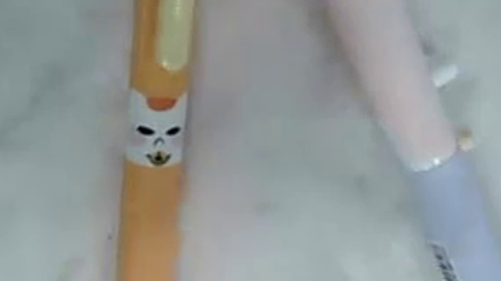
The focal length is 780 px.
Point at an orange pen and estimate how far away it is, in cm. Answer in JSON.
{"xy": [164, 61], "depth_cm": 14.4}
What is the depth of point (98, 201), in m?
0.163
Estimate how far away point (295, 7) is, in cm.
14.7
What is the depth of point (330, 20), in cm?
14.8
